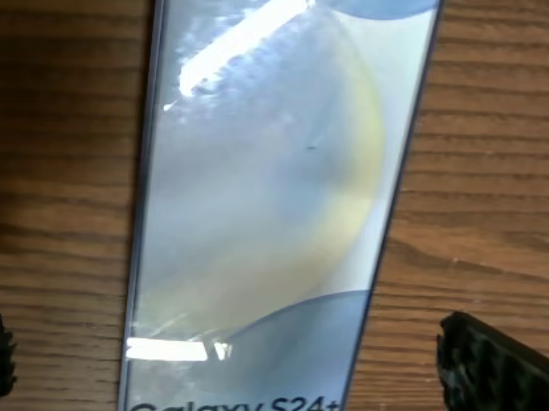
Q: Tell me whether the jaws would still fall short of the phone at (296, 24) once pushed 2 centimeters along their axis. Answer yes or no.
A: yes
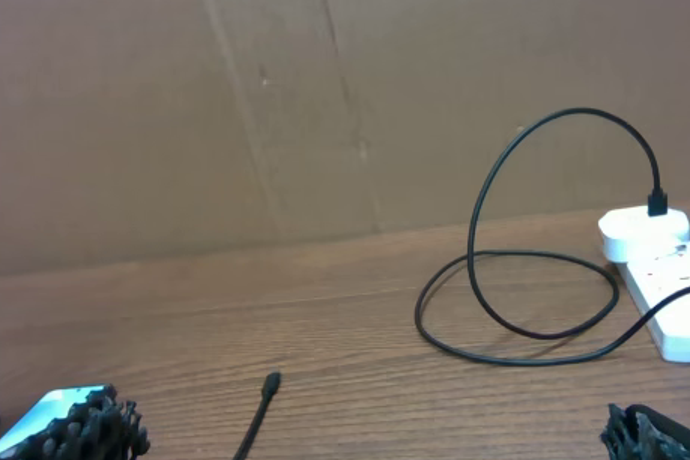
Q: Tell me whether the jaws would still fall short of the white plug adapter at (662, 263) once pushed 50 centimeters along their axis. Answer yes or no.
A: no
